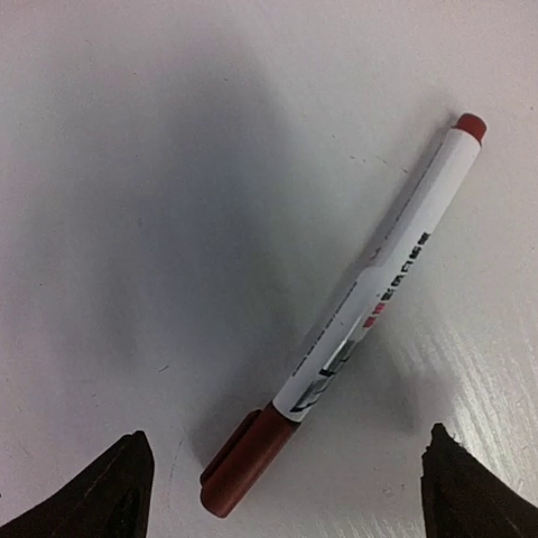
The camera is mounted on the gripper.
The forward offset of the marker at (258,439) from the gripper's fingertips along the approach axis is 0.8 centimeters.
